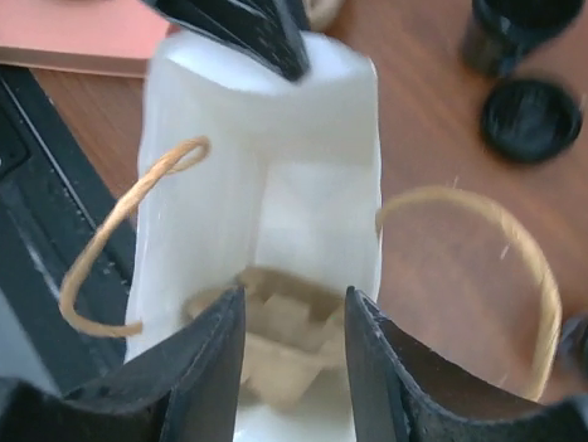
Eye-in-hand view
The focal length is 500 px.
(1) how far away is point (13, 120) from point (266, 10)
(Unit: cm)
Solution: Around 41.9 cm.
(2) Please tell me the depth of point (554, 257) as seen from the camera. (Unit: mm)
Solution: Around 480 mm.
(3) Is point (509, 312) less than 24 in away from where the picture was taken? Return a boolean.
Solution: True
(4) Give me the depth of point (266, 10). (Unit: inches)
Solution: Around 8.3 in.
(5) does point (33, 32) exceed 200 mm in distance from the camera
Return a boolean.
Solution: True
